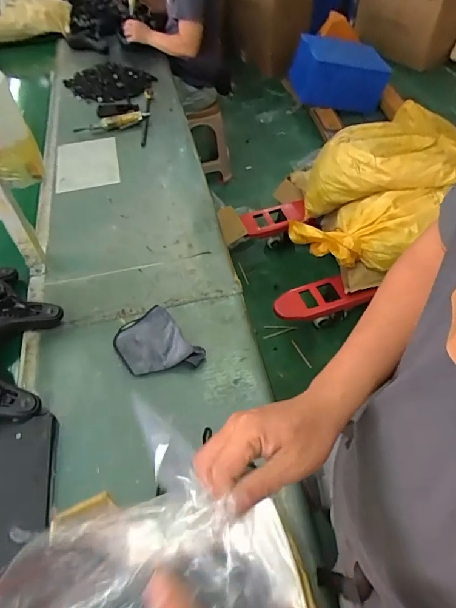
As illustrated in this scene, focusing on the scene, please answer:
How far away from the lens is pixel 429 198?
1409 millimetres

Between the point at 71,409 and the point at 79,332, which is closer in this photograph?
the point at 71,409

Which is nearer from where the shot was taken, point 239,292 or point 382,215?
point 239,292

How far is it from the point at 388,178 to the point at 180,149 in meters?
0.77

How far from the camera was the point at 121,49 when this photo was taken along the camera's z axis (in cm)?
180.8

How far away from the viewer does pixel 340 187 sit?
60.62 inches

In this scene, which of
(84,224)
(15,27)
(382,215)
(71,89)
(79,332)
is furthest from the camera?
(15,27)

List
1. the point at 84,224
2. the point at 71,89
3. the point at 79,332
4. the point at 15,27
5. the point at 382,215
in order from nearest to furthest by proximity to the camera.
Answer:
1. the point at 79,332
2. the point at 84,224
3. the point at 382,215
4. the point at 71,89
5. the point at 15,27

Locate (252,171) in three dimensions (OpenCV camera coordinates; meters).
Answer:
(0.147, -0.795, 2.414)

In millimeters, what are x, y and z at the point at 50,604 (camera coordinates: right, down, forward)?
(-137, 231, 314)

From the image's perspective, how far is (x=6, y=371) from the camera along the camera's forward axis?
940 millimetres

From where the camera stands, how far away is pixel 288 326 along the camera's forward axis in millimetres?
1755

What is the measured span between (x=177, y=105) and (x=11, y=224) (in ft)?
3.35

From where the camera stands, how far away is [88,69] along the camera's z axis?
5.492 ft

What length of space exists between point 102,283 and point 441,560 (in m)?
0.90

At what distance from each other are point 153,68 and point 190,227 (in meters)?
1.03

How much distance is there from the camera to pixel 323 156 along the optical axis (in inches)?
63.98

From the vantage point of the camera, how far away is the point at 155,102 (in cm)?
158.0

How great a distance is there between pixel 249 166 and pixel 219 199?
453mm

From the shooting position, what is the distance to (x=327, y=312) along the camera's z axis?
1609mm

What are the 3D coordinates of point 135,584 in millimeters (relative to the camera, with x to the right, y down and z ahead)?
(-65, 198, 288)

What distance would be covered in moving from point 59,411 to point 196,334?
1.077ft

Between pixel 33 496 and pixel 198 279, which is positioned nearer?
pixel 33 496
